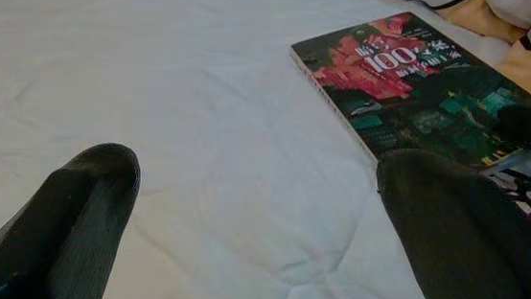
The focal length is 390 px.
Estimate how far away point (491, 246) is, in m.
0.062
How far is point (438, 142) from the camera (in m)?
0.291
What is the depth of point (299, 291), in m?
0.249
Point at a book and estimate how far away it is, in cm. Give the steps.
Position in the image: (400, 82)
Endpoints: (320, 36), (509, 167)
Size in pixels = √((509 − 320)² + (167 − 36)²) = 230 px
Physical size ≈ 20.5 cm
Depth = focal length × physical size ÷ size in pixels = 390 × 20.5 ÷ 230 = 34.8 cm
